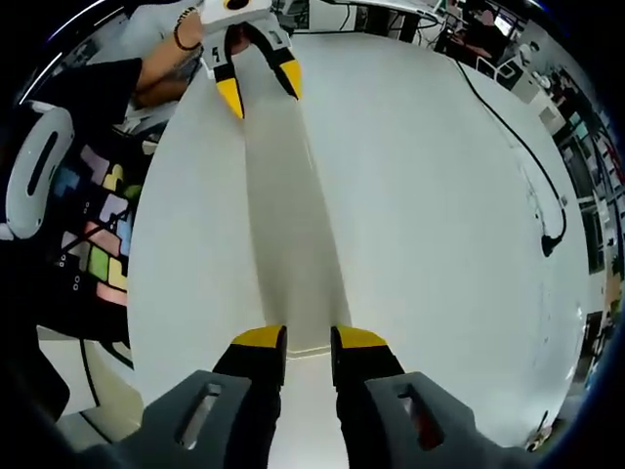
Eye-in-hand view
measured depth of pixel column 306, row 374 (cm): 14.0
pixel column 284, row 257 distance to camera (cm): 13.8
3D distance between pixel column 207, row 176 and pixel column 237, row 165 (cm): 3.5
farther object (pixel column 207, row 176 | pixel column 335, row 306): pixel column 207, row 176
pixel column 237, row 165 depth estimate (cm): 19.2
